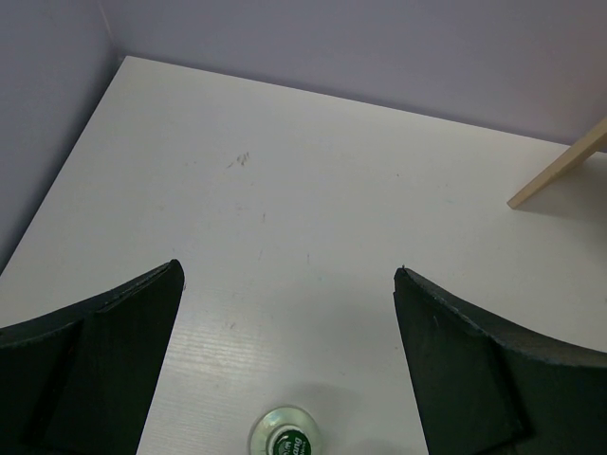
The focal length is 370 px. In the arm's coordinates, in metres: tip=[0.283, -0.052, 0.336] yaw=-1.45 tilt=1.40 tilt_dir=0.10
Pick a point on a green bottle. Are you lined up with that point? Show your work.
Green bottle: pixel (285, 431)
Spot straight below the gripper: (256, 380)
Gap right in the picture ≈ 0.019 m
Gap up in the picture ≈ -0.055 m
Picture right, in the arm's axes = (cos(yaw), sin(yaw)) = (cos(-1.45), sin(-1.45)) = (0.121, -0.993)
Picture up, in the arm's axes = (-sin(yaw), cos(yaw)) = (0.993, 0.121)
Move = gap right * picture right + gap up * picture up = 0.019 * (0.121, -0.993) + (-0.055) * (0.993, 0.121) = (-0.052, -0.026) m
Target = tip + move = (0.283, -0.052) + (-0.052, -0.026) = (0.231, -0.078) m
Distance to move = sqrt((-0.052)^2 + (-0.026)^2) = 0.058 m
Lined up (within 0.02 m)? 0.058 >= 0.02, so no
